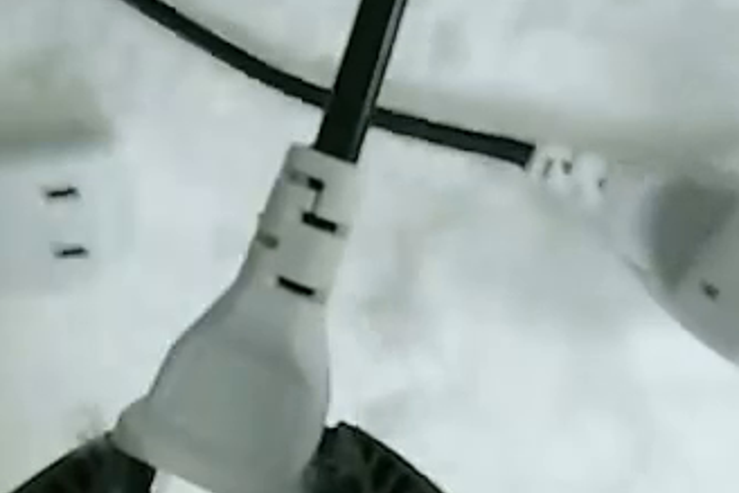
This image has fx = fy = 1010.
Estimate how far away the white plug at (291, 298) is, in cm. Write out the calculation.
Actual span ≈ 4.4 cm
Edges: (204, 487), (353, 165)
Span in the image = √((353 - 204)² + (487 - 165)²) = 355 px
Distance = focal length × actual span / span in the image = 1010 × 4.4 / 355 = 12.5 cm
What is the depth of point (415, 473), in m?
0.125
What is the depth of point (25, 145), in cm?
20.7
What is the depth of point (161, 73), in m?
0.202
